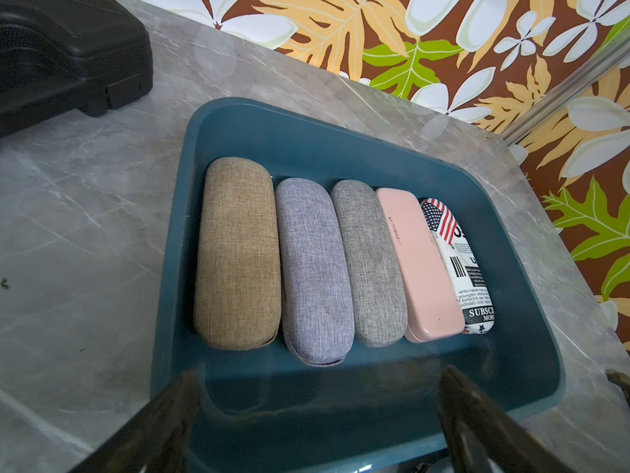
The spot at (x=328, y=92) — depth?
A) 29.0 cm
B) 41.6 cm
B)
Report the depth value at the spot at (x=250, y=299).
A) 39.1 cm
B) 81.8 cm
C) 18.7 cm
C)
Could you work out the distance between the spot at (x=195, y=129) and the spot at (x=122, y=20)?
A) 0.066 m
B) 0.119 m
B)
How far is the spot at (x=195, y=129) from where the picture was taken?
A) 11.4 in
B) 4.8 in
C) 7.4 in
C)
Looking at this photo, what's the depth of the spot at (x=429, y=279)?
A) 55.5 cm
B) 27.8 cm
B)
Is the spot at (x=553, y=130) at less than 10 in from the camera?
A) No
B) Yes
A)
